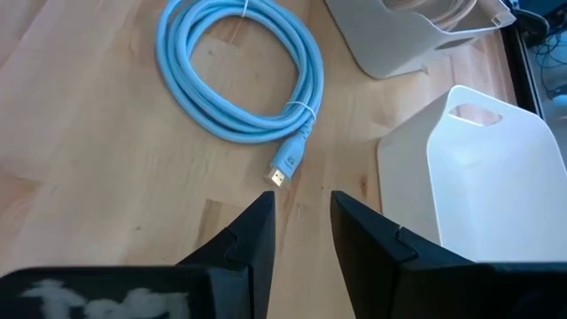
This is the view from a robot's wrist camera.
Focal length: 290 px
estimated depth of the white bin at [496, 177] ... 29.0 centimeters
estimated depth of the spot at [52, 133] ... 16.5 centimeters
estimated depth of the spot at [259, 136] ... 21.1 centimeters
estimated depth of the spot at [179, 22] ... 21.1 centimeters
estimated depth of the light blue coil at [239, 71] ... 23.3 centimeters
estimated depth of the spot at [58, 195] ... 15.9 centimeters
